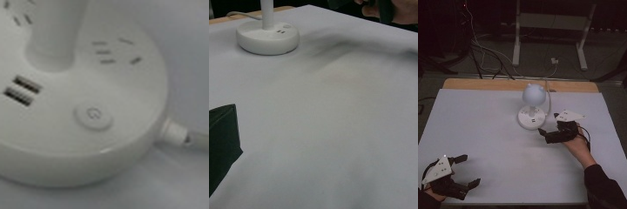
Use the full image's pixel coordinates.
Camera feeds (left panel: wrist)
range to the round button at (x=93, y=117) - 19.4 cm
lens-to-spot at (x=53, y=201) distance - 19.8 cm
depth reading for the spot at (x=115, y=91) - 20.9 cm
the spot at (x=163, y=127) z distance from camera - 21.4 cm
the spot at (x=165, y=27)–the round button at (x=93, y=117) distance - 12.7 cm
